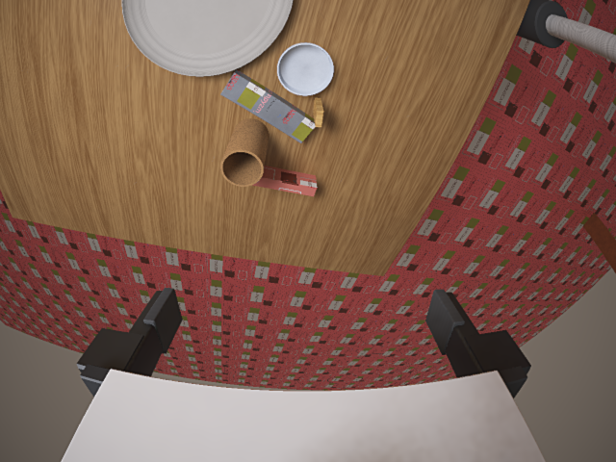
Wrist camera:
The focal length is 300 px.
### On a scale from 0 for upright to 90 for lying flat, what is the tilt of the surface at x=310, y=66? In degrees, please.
90 deg

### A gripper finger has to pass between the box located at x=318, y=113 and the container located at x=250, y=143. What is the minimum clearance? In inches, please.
3.2 in

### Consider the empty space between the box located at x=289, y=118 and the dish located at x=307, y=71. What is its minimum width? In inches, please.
0.8 in

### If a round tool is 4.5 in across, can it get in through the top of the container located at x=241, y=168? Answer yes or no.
no

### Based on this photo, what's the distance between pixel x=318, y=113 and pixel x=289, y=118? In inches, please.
2.5 in

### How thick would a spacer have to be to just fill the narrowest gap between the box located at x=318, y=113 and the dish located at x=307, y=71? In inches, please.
0.5 in

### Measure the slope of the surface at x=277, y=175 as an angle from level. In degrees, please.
89 deg

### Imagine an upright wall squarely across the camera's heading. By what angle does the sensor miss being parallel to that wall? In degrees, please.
46 deg

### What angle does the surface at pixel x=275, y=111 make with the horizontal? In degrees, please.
0 deg

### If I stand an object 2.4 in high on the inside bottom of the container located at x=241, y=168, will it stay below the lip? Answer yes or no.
yes

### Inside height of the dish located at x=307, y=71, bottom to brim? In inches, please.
0.6 in

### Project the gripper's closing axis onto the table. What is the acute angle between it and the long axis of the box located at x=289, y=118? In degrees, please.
37 deg

